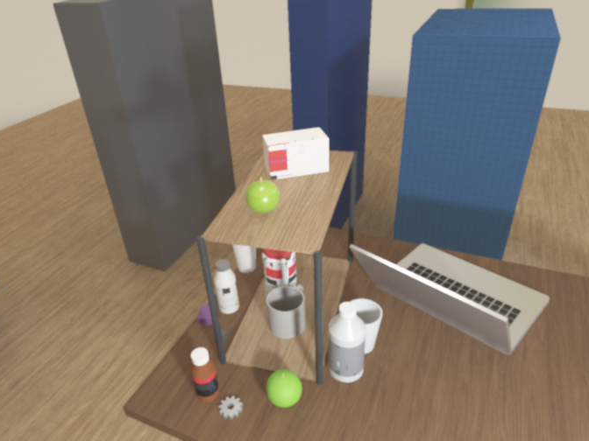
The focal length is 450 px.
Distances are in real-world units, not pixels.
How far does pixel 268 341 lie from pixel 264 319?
6.6 centimetres

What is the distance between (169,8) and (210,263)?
1406mm

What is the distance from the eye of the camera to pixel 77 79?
6.898 feet

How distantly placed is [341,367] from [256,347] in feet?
0.632

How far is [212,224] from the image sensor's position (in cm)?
78.9

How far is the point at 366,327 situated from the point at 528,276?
497 millimetres

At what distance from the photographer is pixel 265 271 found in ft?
3.326

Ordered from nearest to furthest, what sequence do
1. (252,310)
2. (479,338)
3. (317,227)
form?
(317,227), (479,338), (252,310)

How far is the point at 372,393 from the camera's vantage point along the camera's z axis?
33.51 inches

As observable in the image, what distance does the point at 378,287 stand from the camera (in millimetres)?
1098

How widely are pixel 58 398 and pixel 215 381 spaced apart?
145.6 cm

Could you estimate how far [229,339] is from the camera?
38.40 inches

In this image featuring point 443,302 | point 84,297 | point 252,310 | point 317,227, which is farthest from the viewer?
point 84,297

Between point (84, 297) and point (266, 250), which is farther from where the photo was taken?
point (84, 297)

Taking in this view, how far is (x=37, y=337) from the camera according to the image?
220.5 cm

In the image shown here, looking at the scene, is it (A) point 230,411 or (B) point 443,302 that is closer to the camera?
(A) point 230,411

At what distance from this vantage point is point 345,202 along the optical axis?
2902 mm

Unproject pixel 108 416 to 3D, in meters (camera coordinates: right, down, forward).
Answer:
(-0.770, 0.810, 1.823)

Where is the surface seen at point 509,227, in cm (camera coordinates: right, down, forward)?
(101.2, 3.1, 215.8)

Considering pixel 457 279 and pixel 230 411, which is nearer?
pixel 230 411

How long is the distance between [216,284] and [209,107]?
1949 mm

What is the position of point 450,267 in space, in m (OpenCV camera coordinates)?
(0.388, 0.117, 1.139)

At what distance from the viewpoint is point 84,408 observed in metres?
1.856
